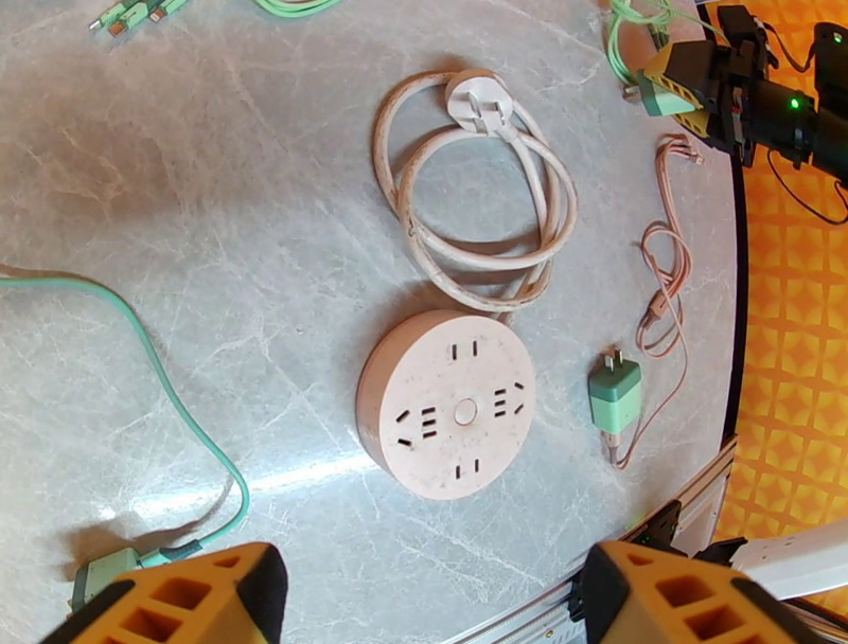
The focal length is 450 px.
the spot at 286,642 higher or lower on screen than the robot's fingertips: Lower
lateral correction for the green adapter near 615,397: Right
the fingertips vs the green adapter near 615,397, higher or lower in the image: Lower
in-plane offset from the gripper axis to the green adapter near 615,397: Right by 137 millimeters, then down by 93 millimeters
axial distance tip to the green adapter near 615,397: 192 millimeters
